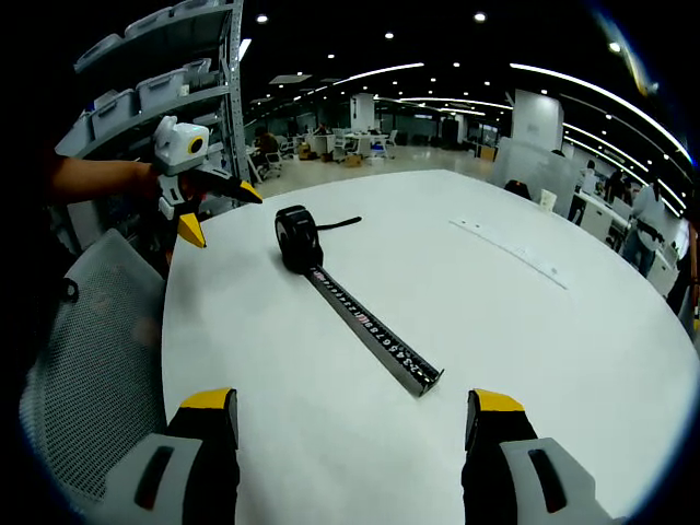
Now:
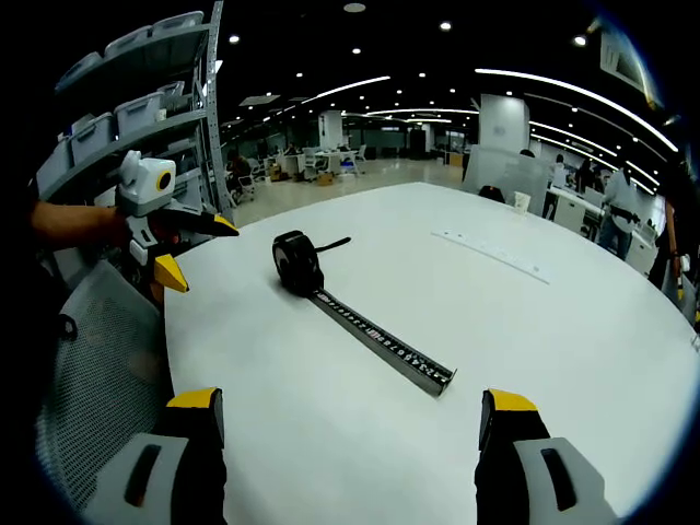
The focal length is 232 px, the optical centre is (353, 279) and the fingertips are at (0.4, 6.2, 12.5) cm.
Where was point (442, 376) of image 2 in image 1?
[427, 375]
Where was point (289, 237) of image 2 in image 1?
[290, 212]
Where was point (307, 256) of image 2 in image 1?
[306, 232]
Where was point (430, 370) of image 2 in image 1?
[415, 366]
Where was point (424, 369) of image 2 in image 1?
[409, 364]
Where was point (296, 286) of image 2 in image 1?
[294, 261]
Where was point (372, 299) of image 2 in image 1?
[372, 281]
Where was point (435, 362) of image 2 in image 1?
[422, 358]
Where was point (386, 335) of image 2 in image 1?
[375, 321]
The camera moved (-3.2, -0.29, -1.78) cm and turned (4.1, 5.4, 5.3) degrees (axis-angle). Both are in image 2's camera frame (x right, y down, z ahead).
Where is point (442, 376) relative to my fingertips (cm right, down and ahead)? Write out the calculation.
Same point in image 1: (427, 375)
Lens distortion: too large to triangulate
Depth ≈ 20.1 cm
Right of the camera ≈ 8.7 cm
Down from the camera ≈ 9.5 cm
Offset = (right, down, depth) - fingertips = (8.7, 9.5, 20.1) - (0.4, 6.2, 12.5) = (8.3, 3.3, 7.6) cm
Would closing now pinch that exact spot? no
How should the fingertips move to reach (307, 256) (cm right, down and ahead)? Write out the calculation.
Same point in image 1: (306, 232)
Lens distortion: small
With the camera's turn undone = (306, 232) rotated by (-4.1, -5.4, -5.3) degrees = (280, 254)
Parallax in x = 280 - 307 = -27 px
Pixels from centre = 280 - 353 = -73 px
Depth = (focal length * move right - pixels from centre * move ahead) / parallax = (232 * (-3.2) - (-73) * (-1.78)) / (-27) = (-742.4 - 129.94) / (-27) = -872.34 / (-27) = 32.3 cm
Right of the camera = (x - centre x) * depth / focal length = (307 - 353) * 32.3 / 232 = -6.4 cm
Down from the camera = (y - centre y) * depth / focal length = (256 - 279) * 32.3 / 232 = -3.2 cm
Offset = (right, down, depth) - fingertips = (-6.4, -3.2, 32.3) - (0.4, 6.2, 12.5) = (-6.8, -9.4, 19.8) cm
Would closing now pinch that exact spot? no
